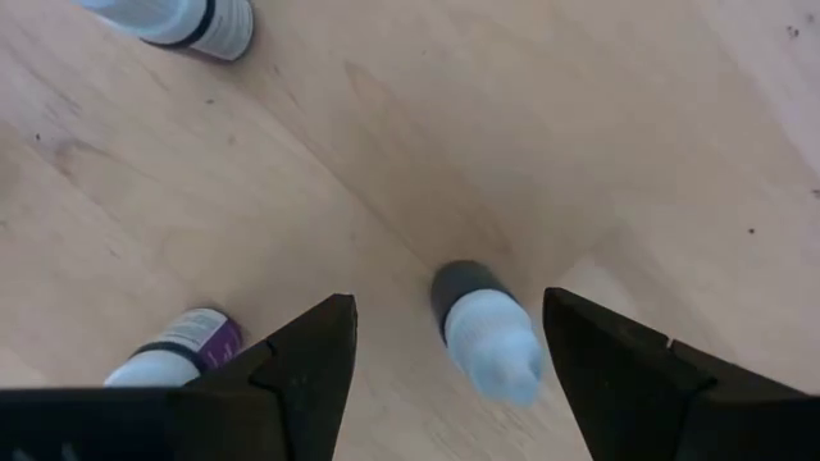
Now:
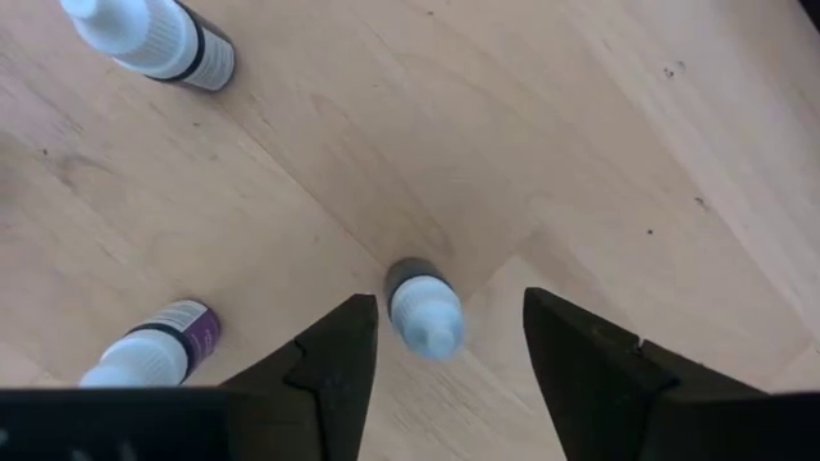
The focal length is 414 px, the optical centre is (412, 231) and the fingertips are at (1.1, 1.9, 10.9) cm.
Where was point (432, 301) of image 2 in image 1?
[502, 326]
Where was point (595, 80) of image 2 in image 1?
[695, 43]
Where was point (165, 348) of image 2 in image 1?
[177, 373]
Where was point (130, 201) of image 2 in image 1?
[135, 192]
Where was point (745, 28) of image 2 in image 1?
out of view
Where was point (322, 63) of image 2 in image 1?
[358, 25]
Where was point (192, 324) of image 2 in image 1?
[209, 341]
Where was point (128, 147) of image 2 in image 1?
[132, 130]
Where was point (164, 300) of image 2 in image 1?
[180, 307]
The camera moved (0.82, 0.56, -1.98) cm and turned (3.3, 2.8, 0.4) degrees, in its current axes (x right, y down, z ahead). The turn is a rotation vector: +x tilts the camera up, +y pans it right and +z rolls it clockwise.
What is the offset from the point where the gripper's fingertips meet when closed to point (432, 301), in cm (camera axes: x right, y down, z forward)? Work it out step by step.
In image 1: (502, 326)
Lens distortion: small
Corrected for the turn = (502, 326) rotated by (-3.3, -2.8, -0.4) degrees = (483, 350)
Disparity in x = 483 − 432 = 51 px
Pixels from centre = 483 − 412 = 71 px
Depth = (focal length × move right − pixels from centre × move ahead) / disparity = (414 × 0.82 − 71 × (-1.98)) / 51 = (339.48 − (-140.58)) / 51 = 480.06 / 51 = 9.4 cm
Right of the camera = (x − centre x) × depth / focal length = (432 − 412) × 9.4 / 414 = 0.5 cm
Down from the camera = (y − centre y) × depth / focal length = (301 − 231) × 9.4 / 414 = 1.6 cm
From the fingertips = (right, down, depth) − fingertips = (0.5, 1.6, 9.4) − (1.1, 1.9, 10.9) = (-0.6, -0.3, -1.5) cm
Would the fingertips close on that exact spot? yes
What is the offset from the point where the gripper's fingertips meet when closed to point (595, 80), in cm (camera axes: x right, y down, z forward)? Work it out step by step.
In image 1: (695, 43)
Lens distortion: small
Corrected for the turn = (695, 43) rotated by (-3.3, -2.8, -0.4) degrees = (659, 75)
Disparity in x = 659 − 595 = 64 px
Pixels from centre = 659 − 412 = 247 px
Depth = (focal length × move right − pixels from centre × move ahead) / disparity = (414 × 0.82 − 247 × (-1.98)) / 64 = (339.48 − (-489.06)) / 64 = 828.54 / 64 = 12.9 cm
Right of the camera = (x − centre x) × depth / focal length = (595 − 412) × 12.9 / 414 = 5.7 cm
Down from the camera = (y − centre y) × depth / focal length = (80 − 231) × 12.9 / 414 = -4.7 cm
From the fingertips = (right, down, depth) − fingertips = (5.7, -4.7, 12.9) − (1.1, 1.9, 10.9) = (4.6, -6.6, 2.0) cm
Would the fingertips close on that exact spot? no
